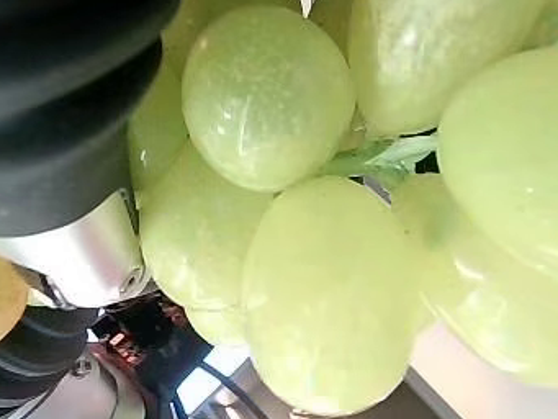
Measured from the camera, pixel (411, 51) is 0.067 m away.
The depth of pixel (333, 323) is 0.069 m.
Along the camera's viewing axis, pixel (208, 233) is 0.080 m out.
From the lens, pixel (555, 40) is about 0.069 m away.
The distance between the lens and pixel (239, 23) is 0.070 m.
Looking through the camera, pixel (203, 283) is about 0.083 m away.
